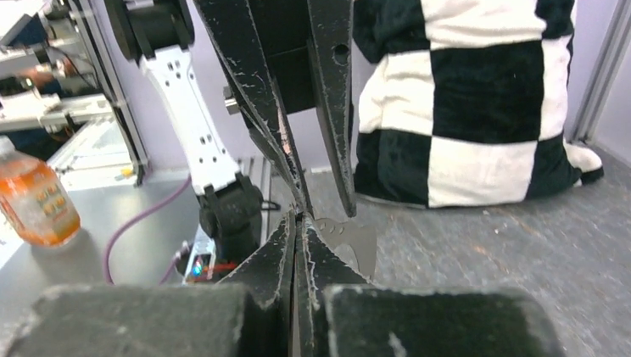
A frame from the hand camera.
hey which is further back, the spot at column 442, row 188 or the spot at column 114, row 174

The spot at column 114, row 174

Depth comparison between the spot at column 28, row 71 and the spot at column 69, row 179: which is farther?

The spot at column 69, row 179

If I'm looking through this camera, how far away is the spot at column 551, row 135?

58.5 cm

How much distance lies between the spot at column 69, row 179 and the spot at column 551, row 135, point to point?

98.8 cm

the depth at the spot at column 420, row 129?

61.4 cm

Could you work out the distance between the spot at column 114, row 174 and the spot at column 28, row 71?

28.8 cm

